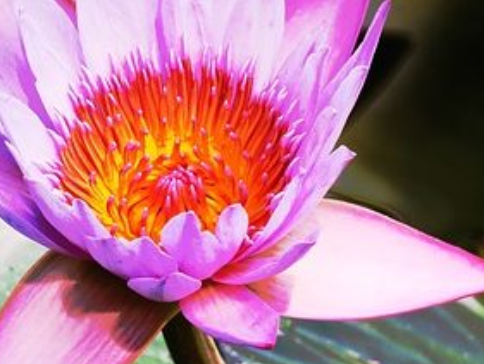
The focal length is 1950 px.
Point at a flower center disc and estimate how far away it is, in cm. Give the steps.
Location: (174, 149)
Edges: (59, 154), (293, 142)
Apparent size = sqrt((293 - 59)^2 + (154 - 142)^2) = 234 px
Real size ≈ 4.1 cm
Distance from the camera = focal length * real size / apparent size = 1950 * 4.1 / 234 = 34.2 cm
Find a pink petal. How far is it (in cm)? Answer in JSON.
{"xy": [376, 269], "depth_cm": 32.9}
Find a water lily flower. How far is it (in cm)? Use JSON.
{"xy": [164, 157], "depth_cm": 34.5}
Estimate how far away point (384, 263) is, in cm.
33.0
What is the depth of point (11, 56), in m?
0.339
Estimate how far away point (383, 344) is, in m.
0.415
